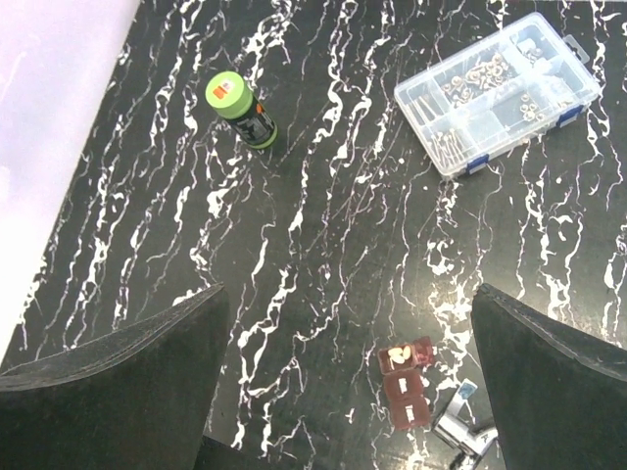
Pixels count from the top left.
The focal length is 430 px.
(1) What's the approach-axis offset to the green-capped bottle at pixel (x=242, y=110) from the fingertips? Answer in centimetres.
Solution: 36.7 cm
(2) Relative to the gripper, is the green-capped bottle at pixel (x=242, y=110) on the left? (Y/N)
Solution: Y
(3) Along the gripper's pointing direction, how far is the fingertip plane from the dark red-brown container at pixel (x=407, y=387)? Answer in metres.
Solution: 0.087 m
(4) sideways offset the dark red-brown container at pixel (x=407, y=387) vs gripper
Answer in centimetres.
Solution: Right by 5.8 cm
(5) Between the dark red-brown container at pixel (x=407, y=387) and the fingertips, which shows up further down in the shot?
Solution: The dark red-brown container at pixel (x=407, y=387)
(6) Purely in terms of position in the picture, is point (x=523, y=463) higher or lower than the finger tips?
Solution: Lower
